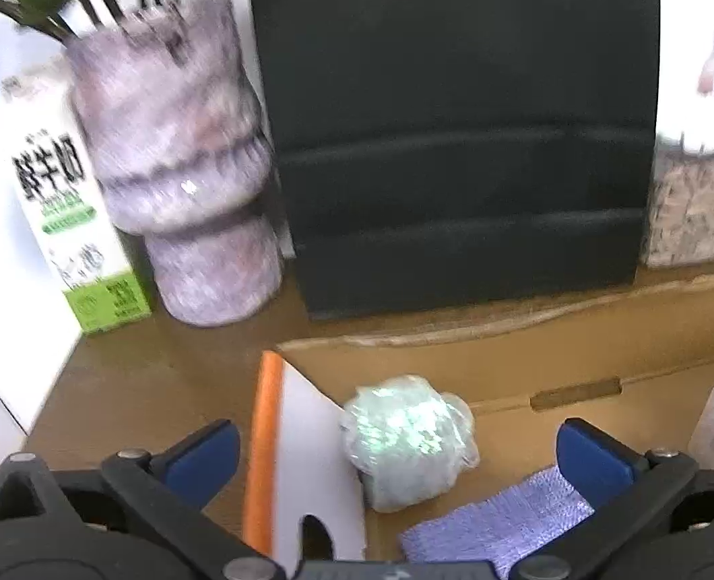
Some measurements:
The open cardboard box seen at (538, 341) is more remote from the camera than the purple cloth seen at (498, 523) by 0.041 metres.
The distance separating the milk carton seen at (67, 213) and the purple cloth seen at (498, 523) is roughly 0.375 metres.
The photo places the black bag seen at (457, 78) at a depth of 0.286 metres.
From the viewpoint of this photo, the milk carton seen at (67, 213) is 0.356 metres away.
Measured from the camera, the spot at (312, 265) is 0.357 metres away.
